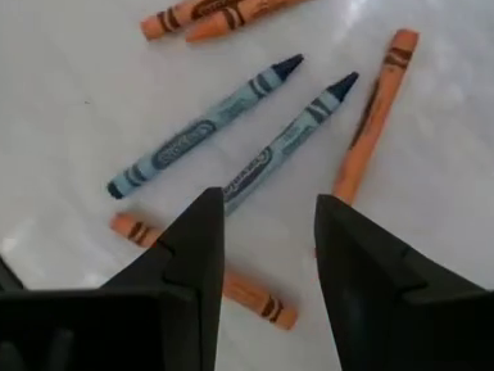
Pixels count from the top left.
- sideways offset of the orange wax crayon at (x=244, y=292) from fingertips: 0.5 cm to the left.
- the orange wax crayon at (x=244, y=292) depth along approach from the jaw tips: 3.8 cm.
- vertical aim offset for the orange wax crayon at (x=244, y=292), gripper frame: 5.8 cm down.
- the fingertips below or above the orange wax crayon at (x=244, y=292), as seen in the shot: Above.
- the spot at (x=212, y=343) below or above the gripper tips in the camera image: Below.
